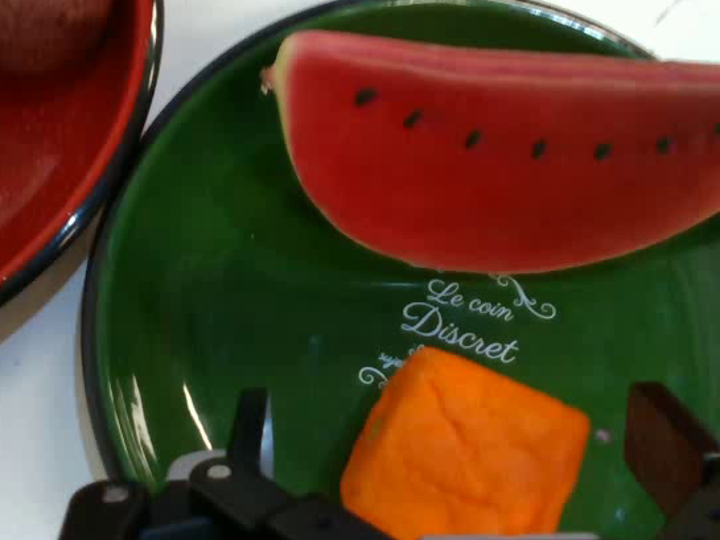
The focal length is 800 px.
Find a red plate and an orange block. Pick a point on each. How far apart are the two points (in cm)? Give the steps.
Red plate: pixel (7, 205), depth ≈ 26.3 cm
Orange block: pixel (463, 462), depth ≈ 20.3 cm
Offset across the image ≈ 15.4 cm
Depth offset = 26.3 − 20.3 = 6.0 cm
Total distance = √(offset across the image² + depth offset²) = √(15.4² + 6.0²) = 16.5 cm
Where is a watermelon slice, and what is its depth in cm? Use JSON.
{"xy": [496, 173], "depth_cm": 21.7}
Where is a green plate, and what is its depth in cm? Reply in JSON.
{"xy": [217, 297], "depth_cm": 25.7}
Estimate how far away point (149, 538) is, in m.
0.118
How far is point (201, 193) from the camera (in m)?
0.260
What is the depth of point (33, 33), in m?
0.241
